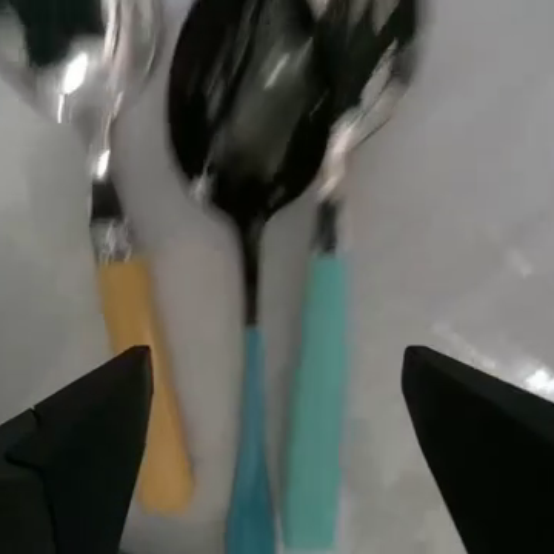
Prompt: how far forward must the claw go to be level with the spoon @ column 71, row 46
Report lengths in centimeters.
Response: 5.1 cm

Prompt: Exercise: find the lateral displacement from the fingertips to the spoon @ column 71, row 46. Report lengths in centimeters.
Response: 5.4 cm to the left

Prompt: How far forward is the teal handle @ column 317, row 407, measured from the fingertips along where the gripper points, in centimeters?
Response: 5.4 cm

Prompt: Is the teal handle @ column 317, row 407 on the left or right of the gripper as seen in the photo?
Response: right

Prompt: In the hand cam, gripper up or down to aim squarely at the spoon @ column 71, row 46?
Response: up

Prompt: how about the teal handle @ column 317, row 407, up or down from the gripper axis in the gripper cam?
Response: down

